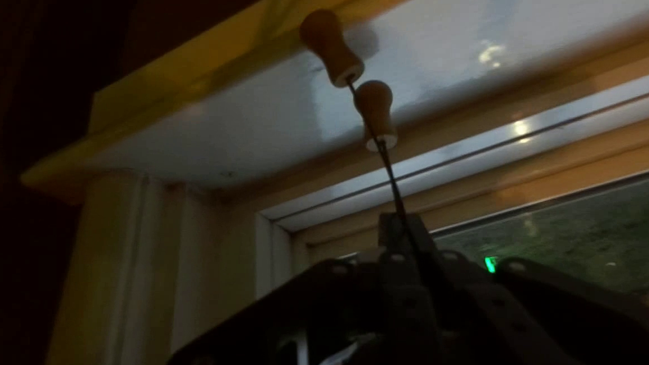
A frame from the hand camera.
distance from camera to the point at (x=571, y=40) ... 22 centimeters
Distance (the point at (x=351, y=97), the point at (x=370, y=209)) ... 12 centimeters
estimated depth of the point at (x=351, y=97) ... 23 centimeters
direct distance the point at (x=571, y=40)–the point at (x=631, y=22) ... 3 centimeters
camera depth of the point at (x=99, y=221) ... 26 centimeters
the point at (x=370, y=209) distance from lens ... 32 centimeters
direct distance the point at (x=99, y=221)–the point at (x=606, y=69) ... 32 centimeters
